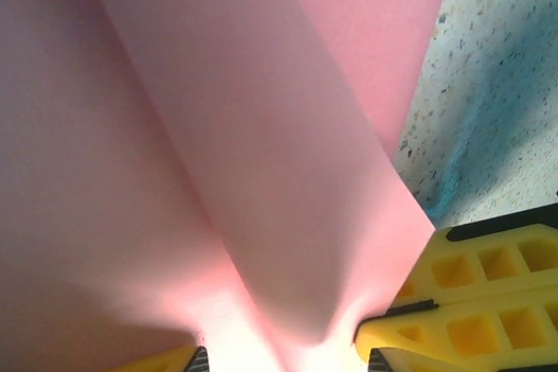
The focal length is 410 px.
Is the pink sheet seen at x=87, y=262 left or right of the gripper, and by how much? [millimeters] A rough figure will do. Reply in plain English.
Roughly 31 millimetres to the left for the pink sheet seen at x=87, y=262.

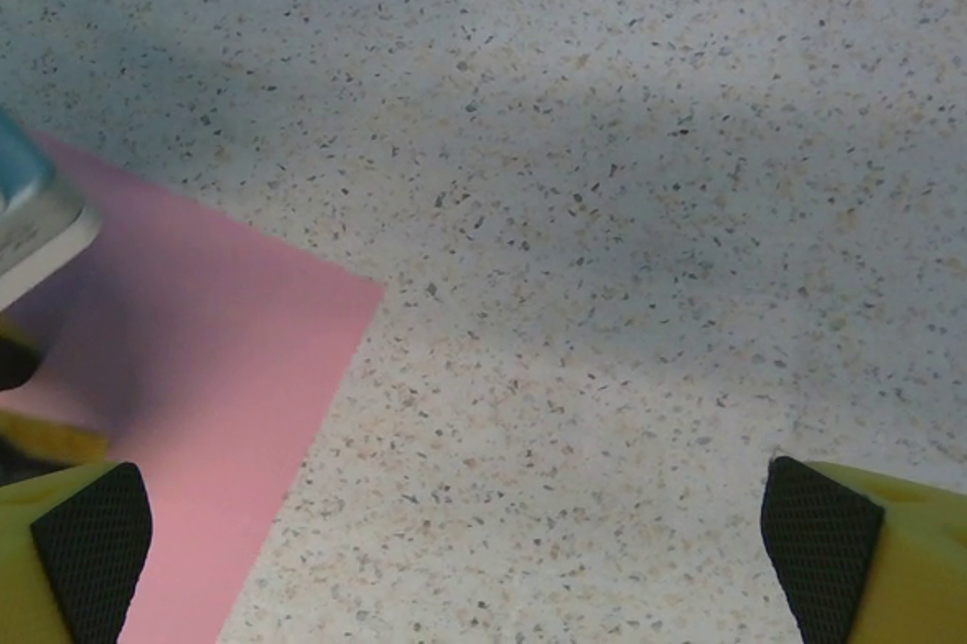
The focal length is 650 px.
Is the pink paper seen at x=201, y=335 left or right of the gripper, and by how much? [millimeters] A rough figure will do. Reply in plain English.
Roughly 89 millimetres to the left for the pink paper.

